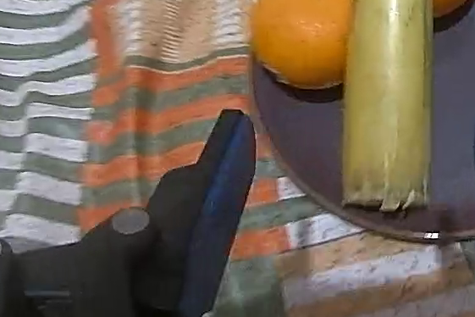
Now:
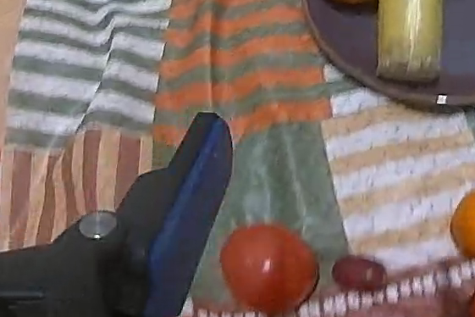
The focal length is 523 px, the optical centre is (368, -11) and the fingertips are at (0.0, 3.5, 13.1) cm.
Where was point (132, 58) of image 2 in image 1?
[48, 166]
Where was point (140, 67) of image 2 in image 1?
[59, 176]
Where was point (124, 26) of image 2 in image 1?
[40, 120]
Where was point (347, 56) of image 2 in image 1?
[305, 172]
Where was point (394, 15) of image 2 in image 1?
[362, 134]
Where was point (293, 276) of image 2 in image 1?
out of view
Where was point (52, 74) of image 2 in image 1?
out of view
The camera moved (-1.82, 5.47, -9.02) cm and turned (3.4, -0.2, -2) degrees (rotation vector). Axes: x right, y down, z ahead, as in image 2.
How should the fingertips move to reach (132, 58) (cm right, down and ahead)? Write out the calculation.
Match in image 1: (48, 166)
Lens distortion: too large to triangulate
Depth by eye ≈ 31.0 cm
Right of the camera ≈ -15.2 cm
Down from the camera ≈ 4.5 cm
Offset = (right, down, depth) - fingertips = (-15.2, 4.5, 31.0) - (0.0, 3.5, 13.1) = (-15.2, 1.0, 17.9) cm
Between the fingers? no
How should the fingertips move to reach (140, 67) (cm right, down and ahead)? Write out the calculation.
Match in image 1: (59, 176)
Lens distortion: too large to triangulate
Depth by eye ≈ 31.0 cm
Right of the camera ≈ -14.6 cm
Down from the camera ≈ 5.0 cm
Offset = (right, down, depth) - fingertips = (-14.6, 5.0, 31.0) - (0.0, 3.5, 13.1) = (-14.6, 1.5, 17.9) cm
Between the fingers? no
